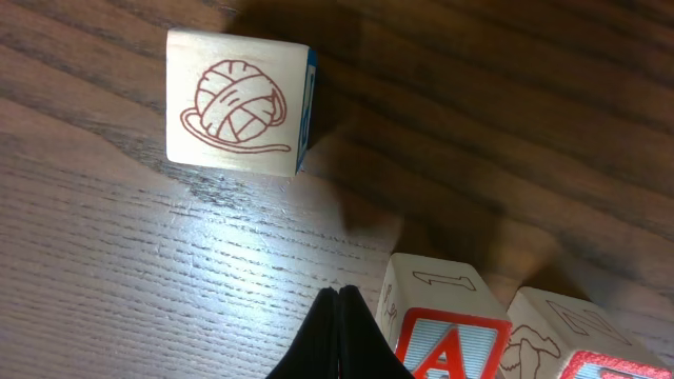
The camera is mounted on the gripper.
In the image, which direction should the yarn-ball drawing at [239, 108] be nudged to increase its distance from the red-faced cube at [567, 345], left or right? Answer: left
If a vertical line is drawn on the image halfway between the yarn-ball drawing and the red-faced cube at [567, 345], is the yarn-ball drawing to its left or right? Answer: left
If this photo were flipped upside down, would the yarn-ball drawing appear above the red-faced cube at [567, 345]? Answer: no
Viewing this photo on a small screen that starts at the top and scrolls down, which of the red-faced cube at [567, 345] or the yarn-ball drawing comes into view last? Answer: the red-faced cube
